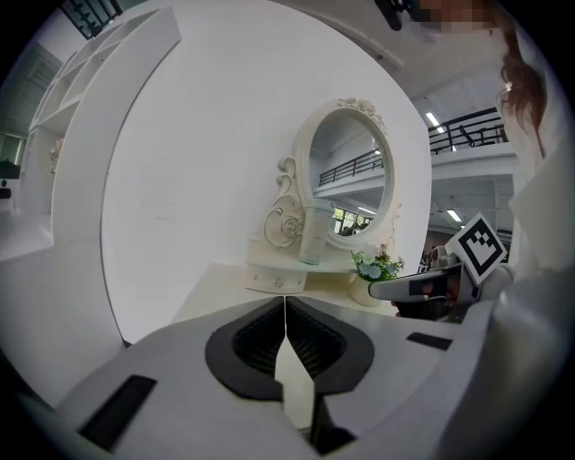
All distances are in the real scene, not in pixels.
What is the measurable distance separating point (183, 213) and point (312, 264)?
0.461 m

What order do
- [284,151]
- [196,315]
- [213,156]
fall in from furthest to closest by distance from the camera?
[284,151] → [213,156] → [196,315]

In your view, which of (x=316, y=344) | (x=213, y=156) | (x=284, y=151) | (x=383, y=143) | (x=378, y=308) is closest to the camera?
(x=316, y=344)

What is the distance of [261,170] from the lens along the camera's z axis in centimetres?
46.0

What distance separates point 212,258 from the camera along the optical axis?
1.461 feet

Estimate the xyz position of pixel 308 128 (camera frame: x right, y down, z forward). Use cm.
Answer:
(7.9, -36.9, 43.4)

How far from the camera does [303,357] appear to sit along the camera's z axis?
0.244 feet

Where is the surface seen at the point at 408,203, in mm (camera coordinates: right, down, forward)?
(678, -148, 618)

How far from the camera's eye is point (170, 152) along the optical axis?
1.197ft

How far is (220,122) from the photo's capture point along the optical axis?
39.3cm

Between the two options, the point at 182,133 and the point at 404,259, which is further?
the point at 404,259

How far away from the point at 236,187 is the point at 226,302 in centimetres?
35.9

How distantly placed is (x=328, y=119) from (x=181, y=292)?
0.903 metres

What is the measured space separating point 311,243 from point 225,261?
0.309m

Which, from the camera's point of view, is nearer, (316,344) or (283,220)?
(316,344)

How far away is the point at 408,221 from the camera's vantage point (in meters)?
0.636

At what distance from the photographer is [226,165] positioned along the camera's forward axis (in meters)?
0.425

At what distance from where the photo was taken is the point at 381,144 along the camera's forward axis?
554mm

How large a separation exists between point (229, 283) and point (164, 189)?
401 millimetres

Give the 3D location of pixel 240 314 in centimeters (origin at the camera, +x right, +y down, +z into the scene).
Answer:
(-2.8, 5.2, 7.3)

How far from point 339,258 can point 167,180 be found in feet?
2.312

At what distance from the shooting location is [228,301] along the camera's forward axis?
0.282m
